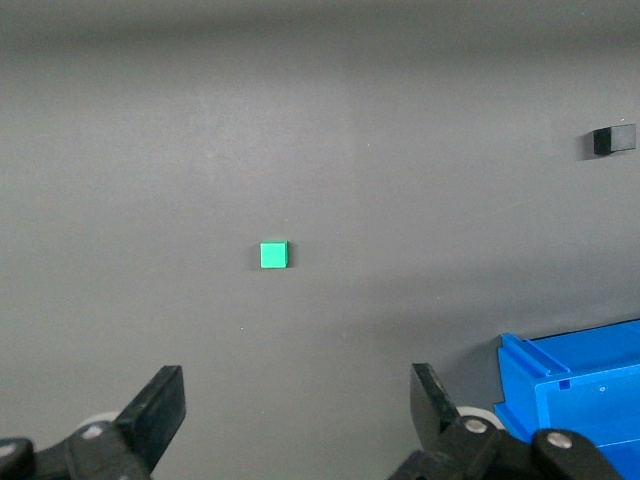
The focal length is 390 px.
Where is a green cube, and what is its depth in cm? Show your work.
Pixel: (274, 255)
Opposite edges: (260, 254), (288, 254)
Apparent size = 288 - 260 = 28 px
Actual size ≈ 4.1 cm
Distance = focal length · actual size / apparent size = 390 · 4.1 / 28 = 57.1 cm
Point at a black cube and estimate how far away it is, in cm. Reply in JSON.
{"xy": [613, 138], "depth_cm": 55.6}
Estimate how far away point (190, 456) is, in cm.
63.2
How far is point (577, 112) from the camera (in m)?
0.567
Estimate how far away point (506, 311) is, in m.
0.603
